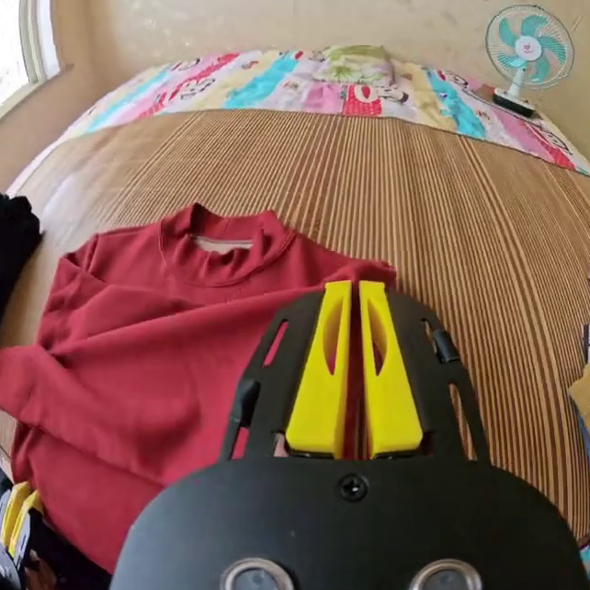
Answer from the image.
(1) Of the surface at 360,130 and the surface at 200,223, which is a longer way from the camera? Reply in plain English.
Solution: The surface at 360,130 is deeper.
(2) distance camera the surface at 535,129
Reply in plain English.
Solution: About 51.7 centimetres from the camera.
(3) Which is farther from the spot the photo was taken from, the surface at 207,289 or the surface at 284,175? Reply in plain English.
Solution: The surface at 284,175 is further.
